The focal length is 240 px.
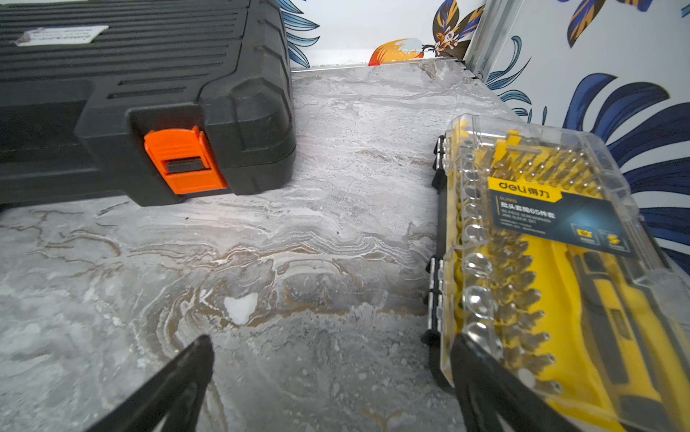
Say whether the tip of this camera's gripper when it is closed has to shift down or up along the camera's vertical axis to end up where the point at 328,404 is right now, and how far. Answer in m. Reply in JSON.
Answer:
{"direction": "down", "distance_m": 0.043}

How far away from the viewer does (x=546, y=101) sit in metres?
0.292

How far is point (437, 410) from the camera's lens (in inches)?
4.97

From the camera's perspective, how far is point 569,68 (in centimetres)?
26.2

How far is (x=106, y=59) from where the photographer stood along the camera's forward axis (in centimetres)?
19.5

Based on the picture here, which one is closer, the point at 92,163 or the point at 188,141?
the point at 188,141

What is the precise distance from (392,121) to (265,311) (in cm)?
23.4

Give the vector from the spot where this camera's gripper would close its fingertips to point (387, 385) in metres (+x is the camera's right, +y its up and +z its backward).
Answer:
(0.028, -0.038, -0.037)

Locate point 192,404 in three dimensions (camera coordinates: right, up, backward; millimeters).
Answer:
(-49, -62, -83)

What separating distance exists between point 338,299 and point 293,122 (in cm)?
13.2

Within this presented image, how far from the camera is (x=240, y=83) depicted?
175mm

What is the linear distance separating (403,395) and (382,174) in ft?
0.522

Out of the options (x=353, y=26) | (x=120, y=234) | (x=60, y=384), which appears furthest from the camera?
(x=353, y=26)

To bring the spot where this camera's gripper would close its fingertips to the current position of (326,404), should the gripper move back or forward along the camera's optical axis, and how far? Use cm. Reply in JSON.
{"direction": "forward", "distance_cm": 3.2}

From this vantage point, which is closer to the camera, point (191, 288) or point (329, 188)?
point (191, 288)

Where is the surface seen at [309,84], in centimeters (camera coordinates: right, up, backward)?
(-3.7, 16.9, -34.3)

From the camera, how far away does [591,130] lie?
9.90 inches

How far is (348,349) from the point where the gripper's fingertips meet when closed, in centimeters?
5.4

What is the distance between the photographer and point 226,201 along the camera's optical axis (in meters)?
0.211

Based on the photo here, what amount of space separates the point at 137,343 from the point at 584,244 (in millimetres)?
272

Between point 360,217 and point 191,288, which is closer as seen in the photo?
point 191,288

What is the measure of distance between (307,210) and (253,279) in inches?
2.63

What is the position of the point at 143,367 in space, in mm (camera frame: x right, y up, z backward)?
(-108, -81, -136)

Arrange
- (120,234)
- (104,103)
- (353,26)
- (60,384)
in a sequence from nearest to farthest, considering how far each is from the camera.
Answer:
(60,384)
(104,103)
(120,234)
(353,26)

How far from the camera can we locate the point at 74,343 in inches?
5.62

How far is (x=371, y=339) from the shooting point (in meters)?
0.145

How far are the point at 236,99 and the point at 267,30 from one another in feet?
0.431
